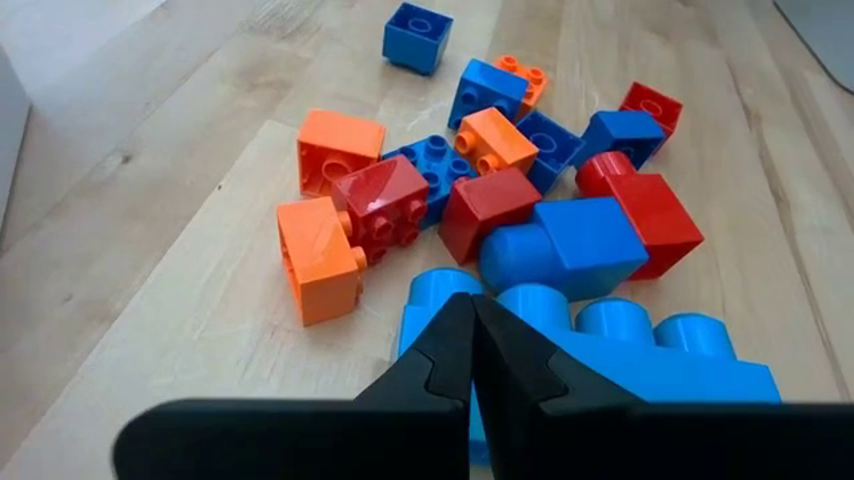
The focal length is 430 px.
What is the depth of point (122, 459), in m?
0.035
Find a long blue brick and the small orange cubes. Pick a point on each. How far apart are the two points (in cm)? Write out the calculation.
Long blue brick: at (601, 352), depth ≈ 13.6 cm
Small orange cubes: at (322, 260), depth ≈ 13.7 cm
Offset across the image ≈ 9.3 cm
Depth offset = 13.7 - 13.6 = 0.1 cm
Straight-line distance = √(offset across the image² + depth offset²) = √(9.3² + 0.1²) = 9.3 cm
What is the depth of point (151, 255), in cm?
15.7
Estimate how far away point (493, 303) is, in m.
0.097
